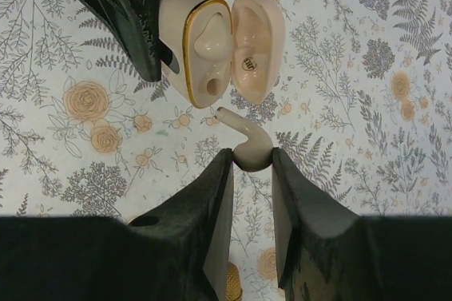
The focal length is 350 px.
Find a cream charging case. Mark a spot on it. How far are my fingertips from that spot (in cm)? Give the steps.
Where the fingertips would meet: at (252, 155), depth ≈ 14.9 cm
Cream charging case: at (224, 41), depth ≈ 12.5 cm
Ahead = object depth − fingertip depth = 12.5 − 14.9 = -2.4 cm
Right of the fingertips ≈ -1.0 cm
Down from the fingertips ≈ -4.4 cm
Straight-line distance = √(ahead² + right² + down²) = √((-2.4)² + (-1.0)² + (-4.4)²) = 5.1 cm
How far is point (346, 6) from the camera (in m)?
0.473
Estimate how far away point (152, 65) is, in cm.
14.7
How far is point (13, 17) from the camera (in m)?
0.310
